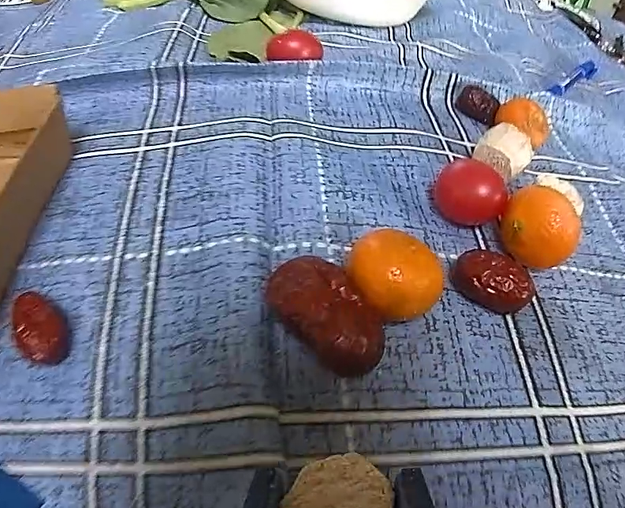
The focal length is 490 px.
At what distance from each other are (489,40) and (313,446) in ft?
1.193

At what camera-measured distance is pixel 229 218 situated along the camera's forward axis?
0.197 meters

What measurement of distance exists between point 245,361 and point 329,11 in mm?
278

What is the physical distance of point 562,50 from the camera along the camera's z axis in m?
0.392

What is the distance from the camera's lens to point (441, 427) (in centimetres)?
14.7

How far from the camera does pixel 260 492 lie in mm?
102

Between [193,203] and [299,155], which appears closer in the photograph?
[193,203]

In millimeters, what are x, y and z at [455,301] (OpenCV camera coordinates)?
(55, 17, 182)

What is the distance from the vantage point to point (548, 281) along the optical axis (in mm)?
195

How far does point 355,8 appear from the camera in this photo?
1.056 ft

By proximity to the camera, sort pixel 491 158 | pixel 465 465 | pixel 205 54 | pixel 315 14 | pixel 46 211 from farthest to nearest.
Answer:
pixel 315 14
pixel 205 54
pixel 491 158
pixel 46 211
pixel 465 465

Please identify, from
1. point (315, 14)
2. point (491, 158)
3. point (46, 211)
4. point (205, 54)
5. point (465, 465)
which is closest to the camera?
point (465, 465)

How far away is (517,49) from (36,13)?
43.2 centimetres

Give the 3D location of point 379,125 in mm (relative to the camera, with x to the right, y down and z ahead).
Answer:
(35, -70, 253)

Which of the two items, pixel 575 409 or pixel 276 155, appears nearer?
pixel 575 409

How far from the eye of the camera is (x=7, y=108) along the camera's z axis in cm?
19.8

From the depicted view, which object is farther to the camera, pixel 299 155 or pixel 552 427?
pixel 299 155

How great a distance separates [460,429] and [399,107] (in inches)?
7.49

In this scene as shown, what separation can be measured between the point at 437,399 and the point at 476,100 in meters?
0.191

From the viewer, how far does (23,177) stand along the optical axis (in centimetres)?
16.9

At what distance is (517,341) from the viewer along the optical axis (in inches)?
6.79

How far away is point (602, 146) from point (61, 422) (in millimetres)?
337

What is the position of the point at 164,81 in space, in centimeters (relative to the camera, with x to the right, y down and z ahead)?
(-8.5, -10.3, 26.2)
